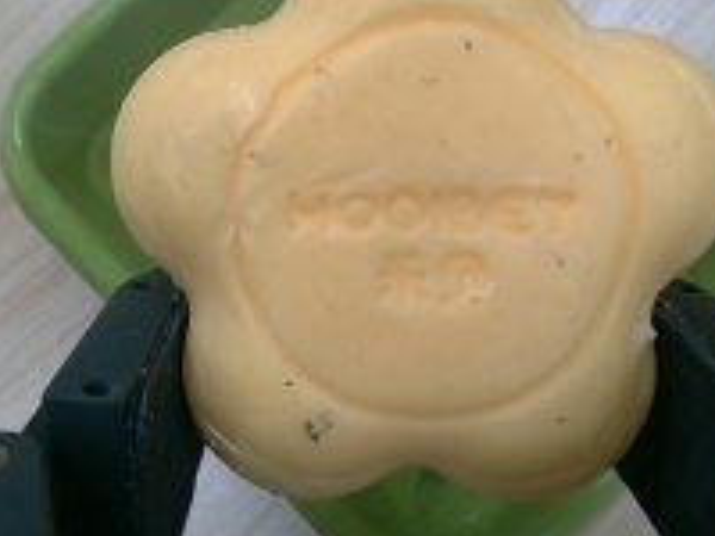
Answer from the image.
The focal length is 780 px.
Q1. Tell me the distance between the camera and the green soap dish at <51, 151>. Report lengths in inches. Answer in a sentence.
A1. I'd estimate 5.8 in.

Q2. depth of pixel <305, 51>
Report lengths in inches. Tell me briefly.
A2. Roughly 2.5 in.

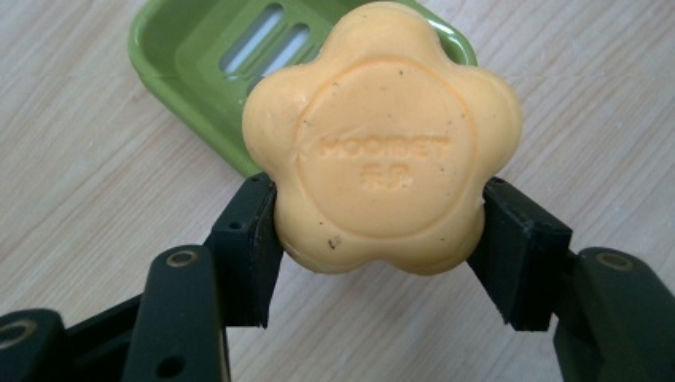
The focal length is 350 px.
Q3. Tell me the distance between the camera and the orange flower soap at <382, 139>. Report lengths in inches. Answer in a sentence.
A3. I'd estimate 2.5 in.

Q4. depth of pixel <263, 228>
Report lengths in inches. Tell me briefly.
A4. Roughly 2.8 in.

